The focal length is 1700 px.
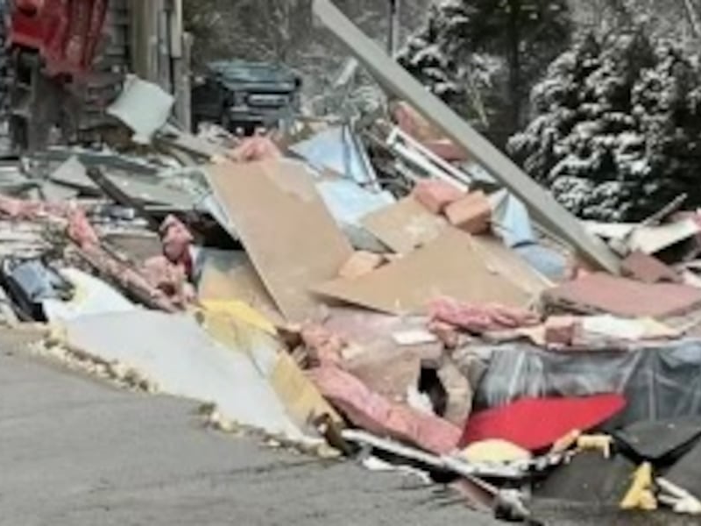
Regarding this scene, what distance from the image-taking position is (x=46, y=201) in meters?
16.3

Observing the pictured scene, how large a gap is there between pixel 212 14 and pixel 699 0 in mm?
18100

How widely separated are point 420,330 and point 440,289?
43.9 inches

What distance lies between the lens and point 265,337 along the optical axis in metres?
9.86

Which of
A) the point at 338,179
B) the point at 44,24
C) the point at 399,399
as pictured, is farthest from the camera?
the point at 44,24

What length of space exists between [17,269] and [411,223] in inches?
129

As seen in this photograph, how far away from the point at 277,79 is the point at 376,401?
1088 inches

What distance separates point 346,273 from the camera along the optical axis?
12.0 m

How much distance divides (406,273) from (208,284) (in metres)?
1.40

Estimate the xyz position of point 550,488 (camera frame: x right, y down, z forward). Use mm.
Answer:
(929, 1047, 7925)

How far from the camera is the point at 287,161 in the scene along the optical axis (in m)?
14.0

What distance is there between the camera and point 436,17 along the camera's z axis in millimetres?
32123

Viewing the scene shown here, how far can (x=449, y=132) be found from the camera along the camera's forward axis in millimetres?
14045

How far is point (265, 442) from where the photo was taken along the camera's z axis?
7011 millimetres

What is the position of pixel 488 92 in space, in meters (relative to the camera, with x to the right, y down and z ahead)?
(2.60, -3.21, 32.11)

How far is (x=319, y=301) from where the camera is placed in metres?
11.7

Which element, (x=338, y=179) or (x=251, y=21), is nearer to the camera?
(x=338, y=179)

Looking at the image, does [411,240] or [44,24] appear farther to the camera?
[44,24]

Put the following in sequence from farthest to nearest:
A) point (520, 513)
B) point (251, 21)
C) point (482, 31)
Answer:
point (251, 21), point (482, 31), point (520, 513)

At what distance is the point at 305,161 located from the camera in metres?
14.9

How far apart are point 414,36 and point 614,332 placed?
78.6 feet

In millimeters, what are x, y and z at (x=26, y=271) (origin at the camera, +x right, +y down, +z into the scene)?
(-2114, 54, 11102)

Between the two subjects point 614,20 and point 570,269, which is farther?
point 614,20
